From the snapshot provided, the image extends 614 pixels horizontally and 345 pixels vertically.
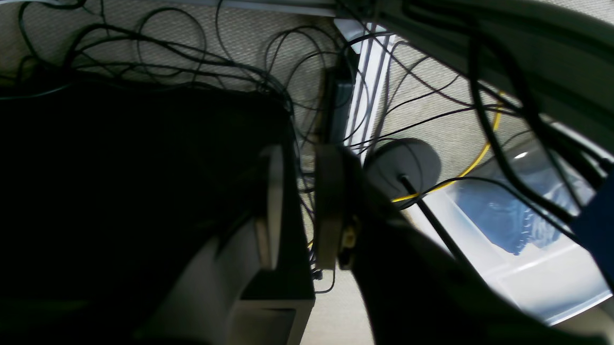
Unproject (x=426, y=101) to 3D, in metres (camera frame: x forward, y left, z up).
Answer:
(0.814, -0.333, 0.199)

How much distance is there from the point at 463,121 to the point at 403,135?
0.187 meters

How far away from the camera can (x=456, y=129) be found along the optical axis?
0.880m

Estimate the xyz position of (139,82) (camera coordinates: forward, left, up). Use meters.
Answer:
(0.693, 0.400, 0.215)

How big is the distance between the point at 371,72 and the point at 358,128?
0.148m

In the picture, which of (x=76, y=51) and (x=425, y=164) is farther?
(x=425, y=164)

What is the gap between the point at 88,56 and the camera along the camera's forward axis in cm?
65.4

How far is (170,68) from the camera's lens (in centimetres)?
68.3

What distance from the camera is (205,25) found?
648mm

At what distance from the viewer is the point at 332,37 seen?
686mm

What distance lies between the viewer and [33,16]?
60.5cm

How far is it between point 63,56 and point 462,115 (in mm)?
1038

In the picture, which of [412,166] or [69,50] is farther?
[412,166]

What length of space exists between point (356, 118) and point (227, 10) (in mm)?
393

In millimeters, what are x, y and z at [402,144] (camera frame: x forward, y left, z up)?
(857, -283, 83)

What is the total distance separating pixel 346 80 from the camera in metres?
0.716

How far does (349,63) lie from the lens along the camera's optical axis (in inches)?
27.16

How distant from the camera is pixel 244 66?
0.701 metres

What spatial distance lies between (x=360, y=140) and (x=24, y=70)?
82.5cm

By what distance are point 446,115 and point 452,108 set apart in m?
0.026
